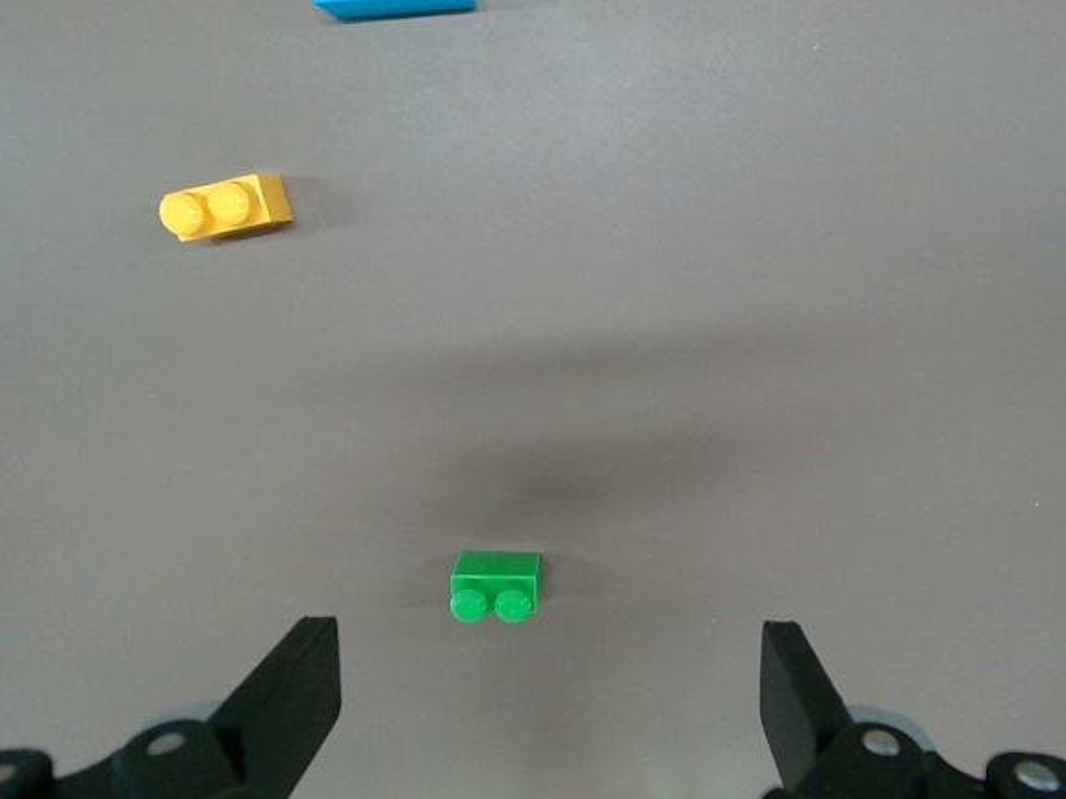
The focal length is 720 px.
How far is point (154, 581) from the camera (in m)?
0.577
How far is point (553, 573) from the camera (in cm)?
57.9
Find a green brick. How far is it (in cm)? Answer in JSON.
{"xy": [495, 583], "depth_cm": 53.3}
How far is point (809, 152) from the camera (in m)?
0.497
